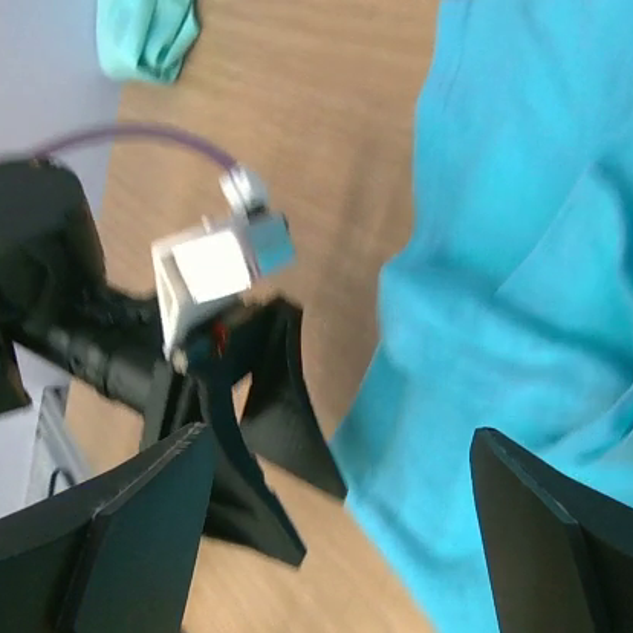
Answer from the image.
fingers to the blue cloth @ x=607, y=294 forward along the gripper's axis	0.105 m
fingertip-to-blue cloth @ x=607, y=294 lateral offset	right by 0.112 m
